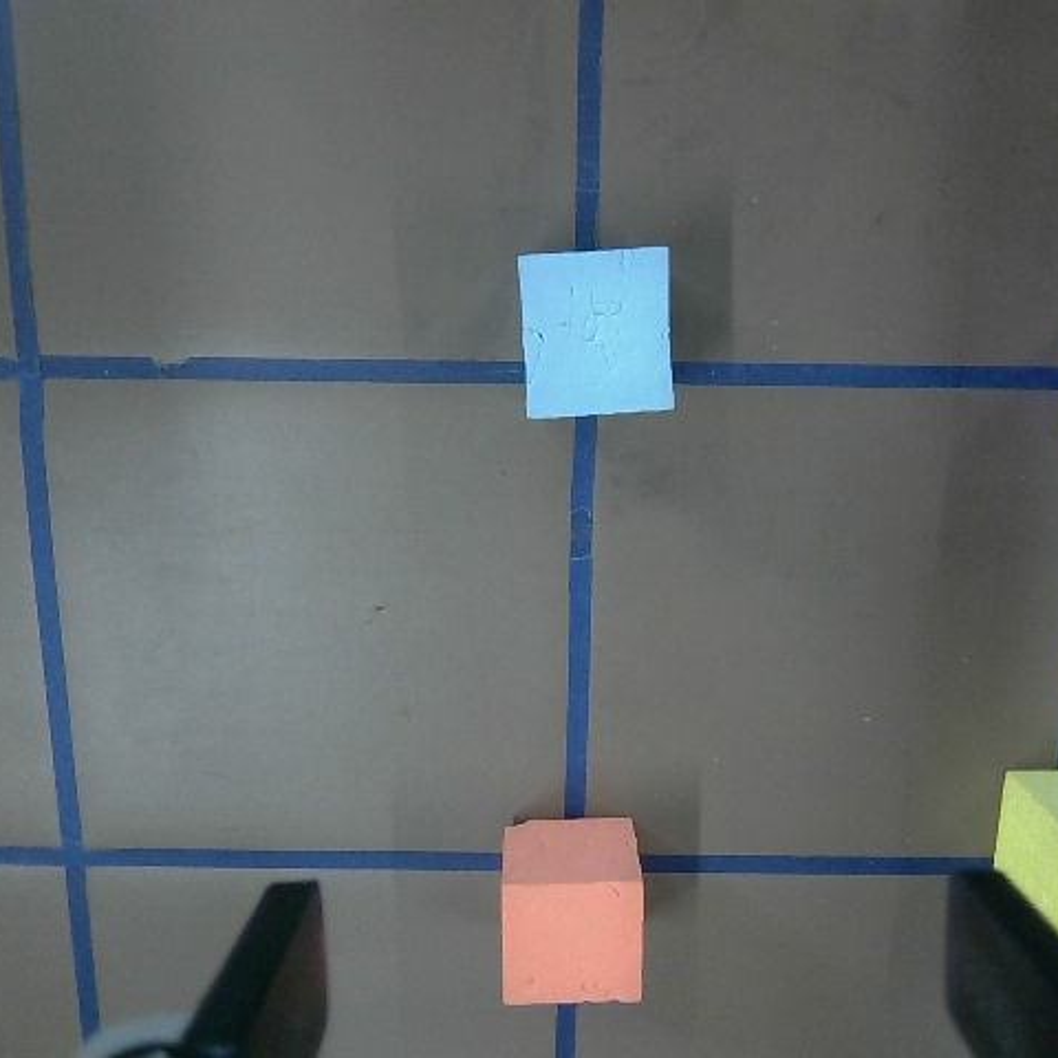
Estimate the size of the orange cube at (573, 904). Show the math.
True span ≈ 8.0 cm
Endpoints: (573, 818), (573, 1003)
Span in pixels = 1003 − 818 = 185 px
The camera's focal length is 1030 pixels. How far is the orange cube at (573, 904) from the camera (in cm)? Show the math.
Depth = focal length × true span ÷ span in pixels = 1030 × 8.0 ÷ 185 = 44.5 cm
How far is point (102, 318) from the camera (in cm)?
44.3
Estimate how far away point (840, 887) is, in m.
0.502
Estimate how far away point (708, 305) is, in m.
0.441
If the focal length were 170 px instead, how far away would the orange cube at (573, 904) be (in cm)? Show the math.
Depth = focal length × true span ÷ span in pixels = 170 × 8.0 ÷ 185 = 7.4 cm
